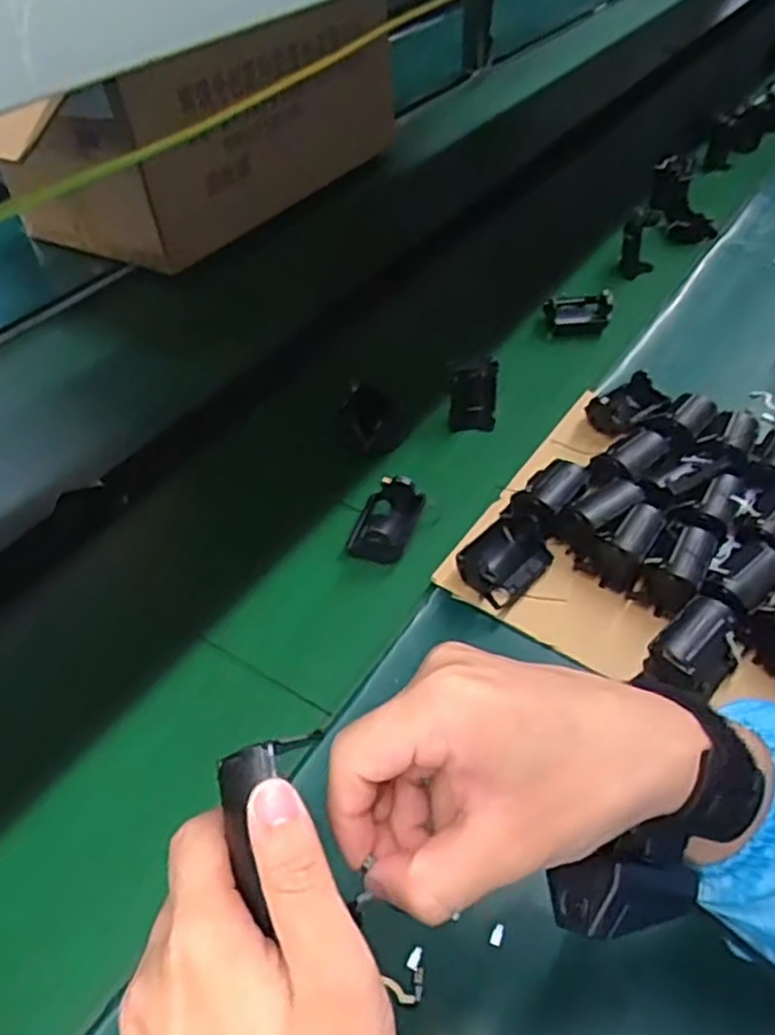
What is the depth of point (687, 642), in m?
0.51
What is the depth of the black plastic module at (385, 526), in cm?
64.8
